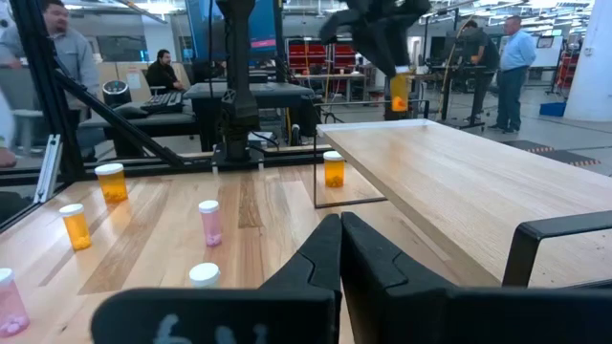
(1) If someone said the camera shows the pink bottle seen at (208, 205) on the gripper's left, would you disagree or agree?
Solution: agree
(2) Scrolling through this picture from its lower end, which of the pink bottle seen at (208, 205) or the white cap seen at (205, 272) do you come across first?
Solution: the white cap
